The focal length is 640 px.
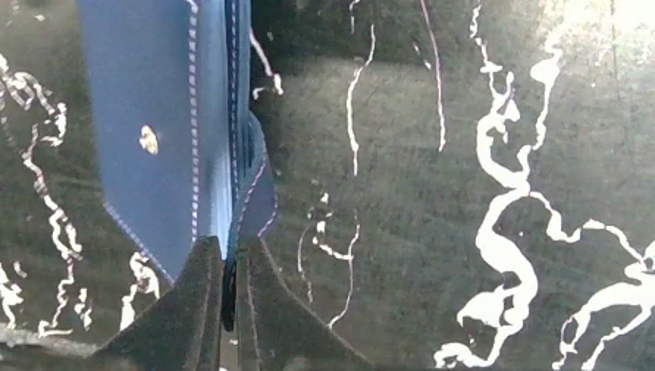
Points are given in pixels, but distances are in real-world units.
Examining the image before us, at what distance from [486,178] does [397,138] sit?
3.2 centimetres

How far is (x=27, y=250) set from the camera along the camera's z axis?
27.4cm

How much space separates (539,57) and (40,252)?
0.217 m

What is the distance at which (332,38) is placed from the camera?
0.197m

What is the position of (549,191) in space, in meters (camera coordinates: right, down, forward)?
(0.071, 0.002, 0.218)

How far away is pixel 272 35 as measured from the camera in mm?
199

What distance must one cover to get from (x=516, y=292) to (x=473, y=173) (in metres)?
0.055

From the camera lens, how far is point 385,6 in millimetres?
189

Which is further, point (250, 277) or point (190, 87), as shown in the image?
point (190, 87)

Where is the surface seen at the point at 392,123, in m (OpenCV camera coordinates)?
(0.020, -0.020, 0.211)

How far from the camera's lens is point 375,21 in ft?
0.629

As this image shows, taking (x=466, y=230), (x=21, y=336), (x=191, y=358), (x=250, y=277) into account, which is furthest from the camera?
(x=21, y=336)

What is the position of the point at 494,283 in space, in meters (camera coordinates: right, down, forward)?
(0.059, 0.036, 0.243)

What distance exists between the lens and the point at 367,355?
277 mm

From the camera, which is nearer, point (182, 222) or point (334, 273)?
point (182, 222)

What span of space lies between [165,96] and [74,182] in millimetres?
105

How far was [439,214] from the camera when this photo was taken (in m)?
0.229

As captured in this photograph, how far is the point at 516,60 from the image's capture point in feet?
0.635

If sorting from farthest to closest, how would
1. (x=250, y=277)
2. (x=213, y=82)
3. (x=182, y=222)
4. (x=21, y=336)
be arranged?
(x=21, y=336) → (x=182, y=222) → (x=213, y=82) → (x=250, y=277)

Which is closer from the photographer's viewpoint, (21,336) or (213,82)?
(213,82)

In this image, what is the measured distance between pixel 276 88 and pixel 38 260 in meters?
0.149

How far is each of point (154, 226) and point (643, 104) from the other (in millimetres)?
149

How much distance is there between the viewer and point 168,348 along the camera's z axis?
8.1 centimetres
